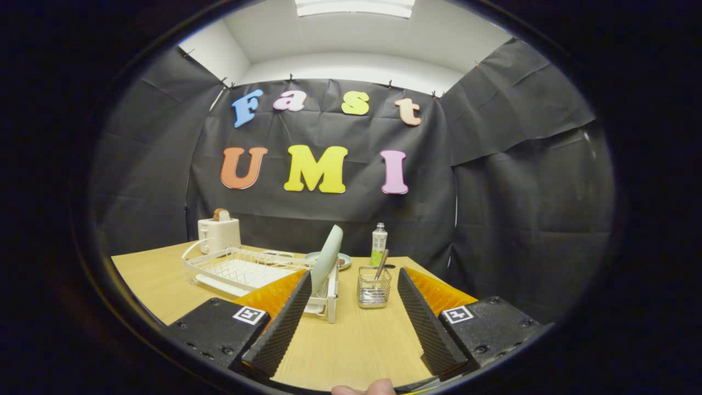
- What's the distance from my viewpoint to the spot at (311, 145) (inches)? Format: JSON
- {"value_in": 38.3}
- What's the distance from my viewpoint to the spot at (314, 240) (inches)? Format: JSON
- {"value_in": 36.8}
- What's the distance from my viewpoint to the white toaster at pixel (219, 233) (inches)? Format: JSON
- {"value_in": 20.7}
- What's the distance from my viewpoint to the brown-handled spoon at pixel (381, 264) (inches)? Format: JSON
- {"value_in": 16.4}
- What's the distance from my viewpoint to the spot at (352, 157) (inches)? Format: JSON
- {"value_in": 39.8}
- What's the distance from my viewpoint to the spot at (352, 103) (inches)? Format: JSON
- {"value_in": 40.8}
- closest to cam between the spot at (219, 134) and the spot at (260, 272)? Format: JSON
- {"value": "spot at (260, 272)"}
